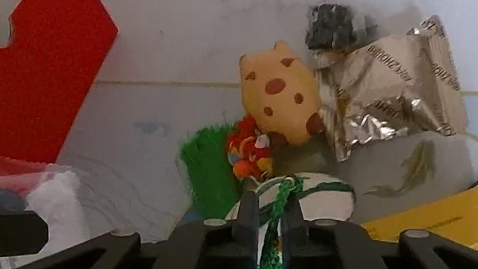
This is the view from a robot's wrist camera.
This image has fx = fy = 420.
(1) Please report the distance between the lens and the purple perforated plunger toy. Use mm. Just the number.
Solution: no purple perforated plunger toy in view
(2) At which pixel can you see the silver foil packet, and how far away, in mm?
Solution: column 397, row 92, 228 millimeters
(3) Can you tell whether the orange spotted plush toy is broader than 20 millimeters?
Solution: yes
